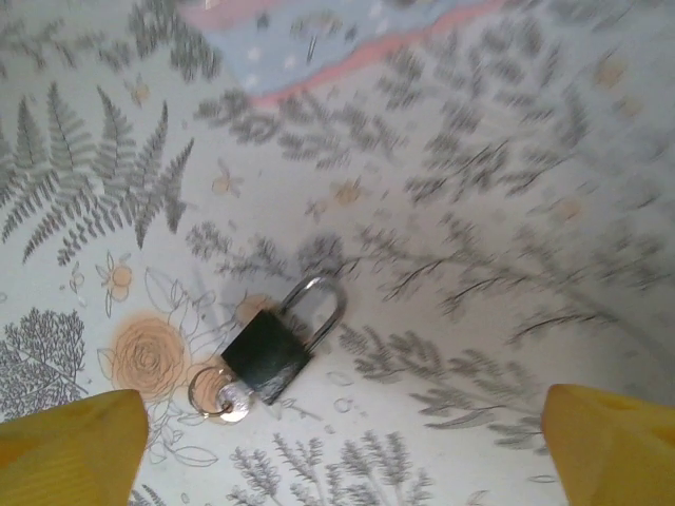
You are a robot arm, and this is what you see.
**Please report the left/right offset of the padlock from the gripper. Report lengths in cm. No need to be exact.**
My estimate is 3 cm left.

